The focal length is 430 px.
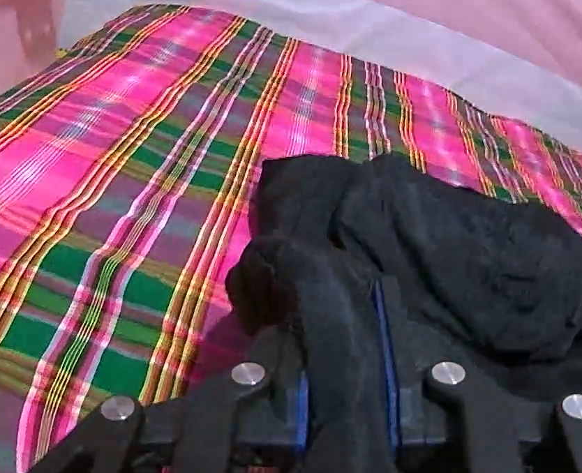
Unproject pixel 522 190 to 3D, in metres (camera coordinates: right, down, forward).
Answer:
(0.446, -0.081, 0.744)

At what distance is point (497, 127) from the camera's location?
37.76 inches

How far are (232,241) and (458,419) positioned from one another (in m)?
0.36

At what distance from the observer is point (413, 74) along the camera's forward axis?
100.1 centimetres

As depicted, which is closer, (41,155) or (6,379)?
(6,379)

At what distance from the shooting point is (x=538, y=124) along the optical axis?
101.7cm

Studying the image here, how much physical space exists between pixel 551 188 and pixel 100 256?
86.9 centimetres

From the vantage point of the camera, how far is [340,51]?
991mm

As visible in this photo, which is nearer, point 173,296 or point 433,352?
point 433,352

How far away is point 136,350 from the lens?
0.943 ft

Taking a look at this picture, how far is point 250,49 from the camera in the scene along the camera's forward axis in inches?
32.39

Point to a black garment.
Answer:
(491, 254)

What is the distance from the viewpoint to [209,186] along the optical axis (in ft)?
1.55

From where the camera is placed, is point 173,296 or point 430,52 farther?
point 430,52

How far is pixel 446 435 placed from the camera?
7.2 centimetres

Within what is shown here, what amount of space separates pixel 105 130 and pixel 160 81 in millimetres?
178

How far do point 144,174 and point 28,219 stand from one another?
0.475 ft

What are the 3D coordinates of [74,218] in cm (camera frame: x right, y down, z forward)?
(-20.1, -1.1, 36.2)
